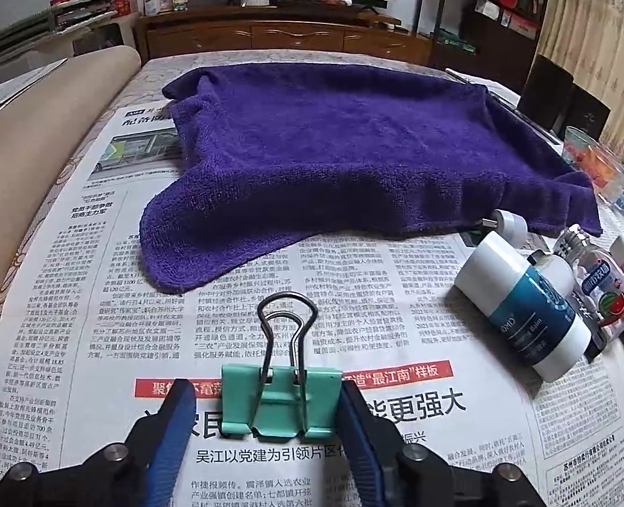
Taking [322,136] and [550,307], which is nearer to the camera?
[550,307]

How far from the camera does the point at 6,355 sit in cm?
10.4

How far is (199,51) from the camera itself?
1.63 metres

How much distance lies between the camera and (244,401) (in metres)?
0.10

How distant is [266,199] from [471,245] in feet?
0.41

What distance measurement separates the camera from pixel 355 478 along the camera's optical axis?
0.08 m

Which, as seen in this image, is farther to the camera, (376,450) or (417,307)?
(417,307)

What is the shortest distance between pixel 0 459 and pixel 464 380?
0.20 metres

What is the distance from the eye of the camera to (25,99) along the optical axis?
232 mm

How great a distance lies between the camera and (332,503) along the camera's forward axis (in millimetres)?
91

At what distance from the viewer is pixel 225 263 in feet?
0.50

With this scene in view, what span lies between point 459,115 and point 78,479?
1.385 ft

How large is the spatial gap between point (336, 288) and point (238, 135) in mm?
143

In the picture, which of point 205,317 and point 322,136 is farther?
point 322,136

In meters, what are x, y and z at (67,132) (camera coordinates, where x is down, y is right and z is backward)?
(-0.116, -0.203, -0.220)

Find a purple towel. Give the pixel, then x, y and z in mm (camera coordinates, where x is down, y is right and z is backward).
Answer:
(352, 154), at (-72, 30, -233)

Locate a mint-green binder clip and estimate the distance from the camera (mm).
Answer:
[281, 399], 104 mm

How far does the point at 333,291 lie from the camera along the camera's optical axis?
0.15 metres

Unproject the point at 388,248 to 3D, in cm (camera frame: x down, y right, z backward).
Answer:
(-0.3, 4.1, -17.6)
